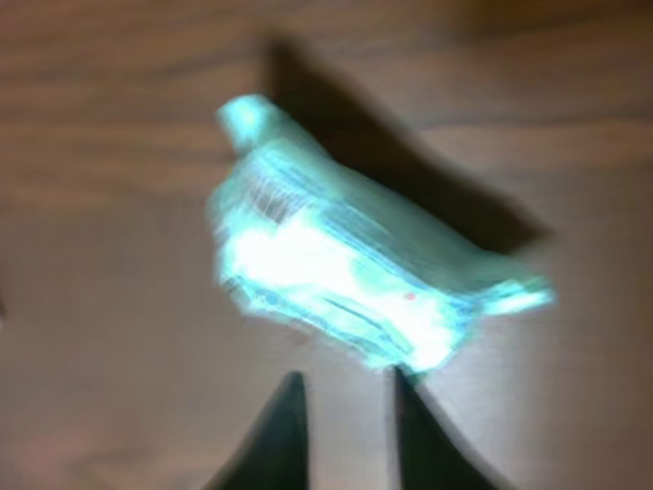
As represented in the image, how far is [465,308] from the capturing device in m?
0.145

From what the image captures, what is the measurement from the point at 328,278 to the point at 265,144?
0.159 feet

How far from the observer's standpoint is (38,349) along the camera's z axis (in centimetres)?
28.6

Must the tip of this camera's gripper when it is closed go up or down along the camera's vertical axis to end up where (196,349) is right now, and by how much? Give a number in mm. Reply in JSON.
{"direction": "down", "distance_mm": 23}

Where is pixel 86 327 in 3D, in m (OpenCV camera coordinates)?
(-0.141, 0.048, 0.262)

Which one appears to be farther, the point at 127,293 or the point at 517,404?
the point at 127,293

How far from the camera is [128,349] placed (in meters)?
0.261

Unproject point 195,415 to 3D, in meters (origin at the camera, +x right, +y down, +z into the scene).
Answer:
(-0.081, 0.106, 0.275)

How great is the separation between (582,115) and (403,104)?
58 mm

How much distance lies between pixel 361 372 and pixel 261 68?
0.146 metres

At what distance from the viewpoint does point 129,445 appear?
314 mm

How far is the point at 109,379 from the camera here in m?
0.281

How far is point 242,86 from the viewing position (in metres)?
0.167

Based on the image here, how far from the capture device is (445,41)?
14.0cm

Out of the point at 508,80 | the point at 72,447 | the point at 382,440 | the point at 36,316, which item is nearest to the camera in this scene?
the point at 382,440

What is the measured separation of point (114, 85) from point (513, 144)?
15.7cm

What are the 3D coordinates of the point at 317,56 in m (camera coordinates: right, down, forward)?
(-0.003, -0.066, 0.154)

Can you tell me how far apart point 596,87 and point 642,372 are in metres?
0.118

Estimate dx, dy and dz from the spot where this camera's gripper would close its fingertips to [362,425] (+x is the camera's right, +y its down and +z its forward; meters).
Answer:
(0.017, 0.062, 0.140)

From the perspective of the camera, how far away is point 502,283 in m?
0.151

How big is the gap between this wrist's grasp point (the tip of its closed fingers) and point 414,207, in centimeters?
8.9

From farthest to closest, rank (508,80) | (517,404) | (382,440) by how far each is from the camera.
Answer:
(517,404)
(508,80)
(382,440)

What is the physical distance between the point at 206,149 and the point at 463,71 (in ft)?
0.342

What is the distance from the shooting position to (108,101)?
18.6cm

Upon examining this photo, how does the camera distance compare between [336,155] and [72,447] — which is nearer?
[336,155]

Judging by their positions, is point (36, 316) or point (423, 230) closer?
point (423, 230)

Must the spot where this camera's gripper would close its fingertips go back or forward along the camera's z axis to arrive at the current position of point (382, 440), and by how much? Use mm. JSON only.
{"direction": "back", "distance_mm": 30}
